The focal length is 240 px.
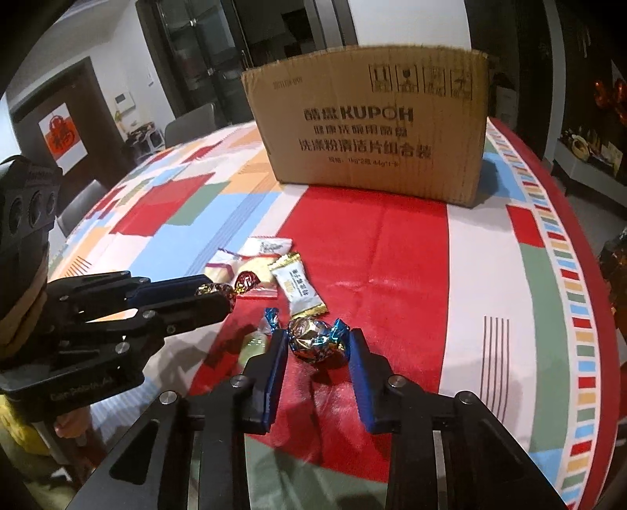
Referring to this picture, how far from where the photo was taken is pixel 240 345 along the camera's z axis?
0.530 ft

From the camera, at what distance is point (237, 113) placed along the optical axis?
150.1 centimetres

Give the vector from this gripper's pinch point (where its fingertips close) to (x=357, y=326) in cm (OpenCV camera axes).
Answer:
(2.5, 0.1, 2.4)

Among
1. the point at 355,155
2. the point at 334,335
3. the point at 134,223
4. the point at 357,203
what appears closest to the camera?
the point at 334,335

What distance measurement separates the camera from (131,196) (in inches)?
20.26

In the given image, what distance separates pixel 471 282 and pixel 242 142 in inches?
21.34

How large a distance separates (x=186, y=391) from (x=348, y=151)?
25.3 cm

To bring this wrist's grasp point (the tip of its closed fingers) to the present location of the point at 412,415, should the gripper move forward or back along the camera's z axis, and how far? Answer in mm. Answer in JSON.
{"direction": "back", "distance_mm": 69}

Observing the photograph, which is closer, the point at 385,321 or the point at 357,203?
the point at 385,321

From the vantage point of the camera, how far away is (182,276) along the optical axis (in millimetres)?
225

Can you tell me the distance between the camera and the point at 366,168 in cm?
22.2

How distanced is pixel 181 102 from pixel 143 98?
480 millimetres

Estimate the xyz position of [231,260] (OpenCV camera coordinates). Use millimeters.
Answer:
(-76, -9, 206)

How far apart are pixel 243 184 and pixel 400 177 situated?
0.225 metres

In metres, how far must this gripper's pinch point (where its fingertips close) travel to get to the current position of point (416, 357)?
0.061

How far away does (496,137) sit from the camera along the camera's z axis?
311 millimetres

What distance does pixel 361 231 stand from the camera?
0.690 feet

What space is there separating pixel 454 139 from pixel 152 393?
32.3 cm

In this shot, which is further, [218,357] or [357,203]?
[357,203]

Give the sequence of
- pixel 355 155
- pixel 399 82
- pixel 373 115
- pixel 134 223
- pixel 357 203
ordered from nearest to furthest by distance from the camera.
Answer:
pixel 399 82 → pixel 373 115 → pixel 355 155 → pixel 357 203 → pixel 134 223

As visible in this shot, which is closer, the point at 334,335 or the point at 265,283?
the point at 334,335

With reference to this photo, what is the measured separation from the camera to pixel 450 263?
16.7 cm

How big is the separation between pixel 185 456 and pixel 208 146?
0.715m

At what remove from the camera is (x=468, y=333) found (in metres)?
0.130

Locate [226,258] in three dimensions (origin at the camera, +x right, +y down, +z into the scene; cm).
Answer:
(-8.4, -1.1, 21.4)

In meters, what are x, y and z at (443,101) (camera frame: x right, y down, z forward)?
(0.098, -0.130, 0.134)

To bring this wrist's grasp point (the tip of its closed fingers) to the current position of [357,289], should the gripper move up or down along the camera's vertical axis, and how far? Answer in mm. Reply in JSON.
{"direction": "up", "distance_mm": 22}
